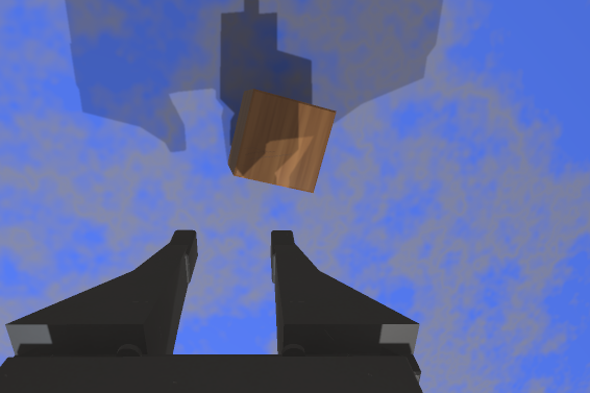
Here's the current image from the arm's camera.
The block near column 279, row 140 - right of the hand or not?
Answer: Yes.
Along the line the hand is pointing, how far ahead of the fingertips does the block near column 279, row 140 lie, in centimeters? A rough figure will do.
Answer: 3 centimeters.
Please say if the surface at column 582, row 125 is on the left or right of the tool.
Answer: Right.
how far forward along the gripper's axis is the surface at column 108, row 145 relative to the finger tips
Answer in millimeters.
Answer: 53 millimeters.
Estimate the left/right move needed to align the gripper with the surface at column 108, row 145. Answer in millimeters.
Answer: Left by 64 millimeters.
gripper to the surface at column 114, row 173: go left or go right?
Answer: Left.
